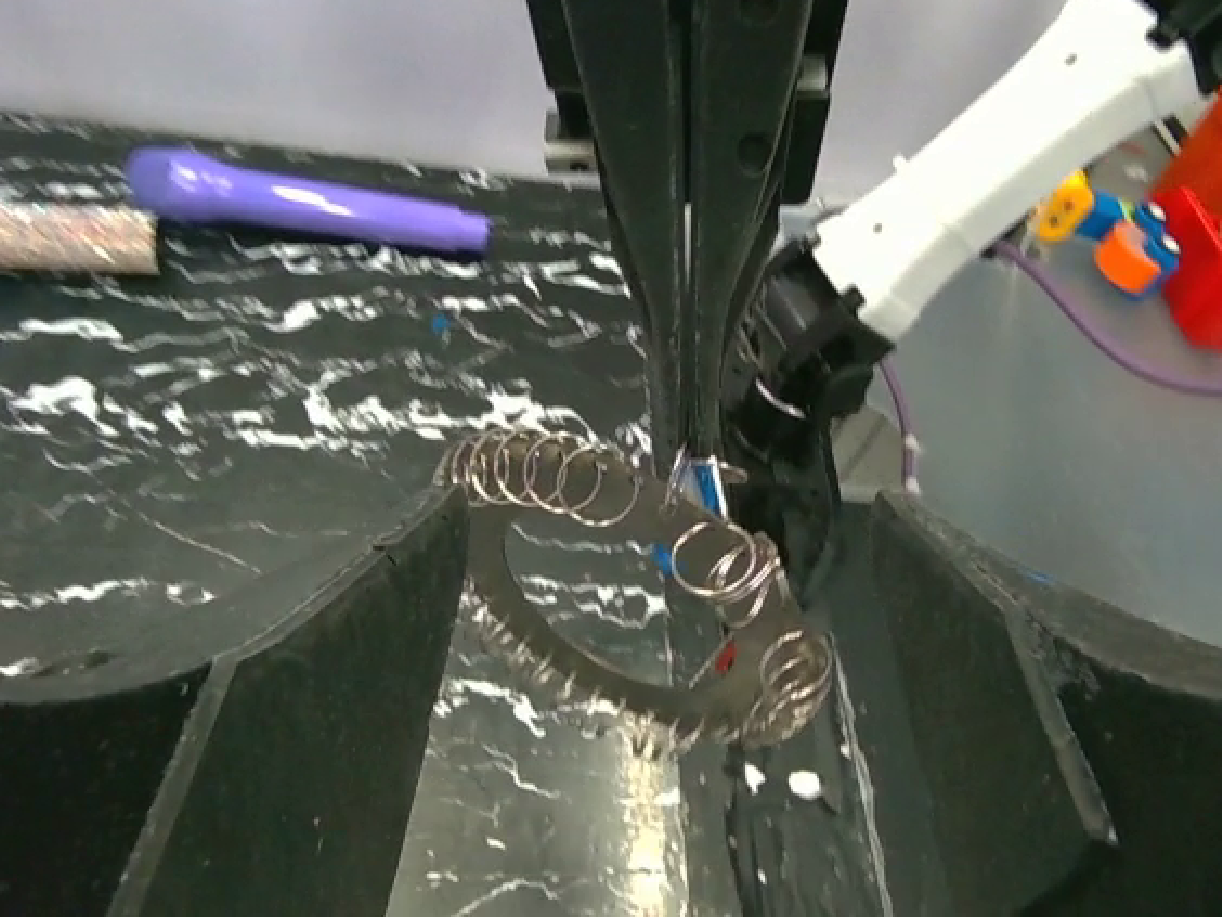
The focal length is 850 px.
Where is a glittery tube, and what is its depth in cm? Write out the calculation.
Position in the image: (76, 241)
Opposite edges: (78, 271), (80, 206)
Span in the image = √((80 - 78)² + (271 - 206)²) = 65 px
True span ≈ 4.0 cm
Depth = focal length · true span / span in the image = 850 · 4.0 / 65 = 52.3 cm
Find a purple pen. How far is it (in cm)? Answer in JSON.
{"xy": [304, 202], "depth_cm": 58.2}
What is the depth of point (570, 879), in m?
0.391
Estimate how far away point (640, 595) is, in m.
0.490
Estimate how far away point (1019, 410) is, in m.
0.665
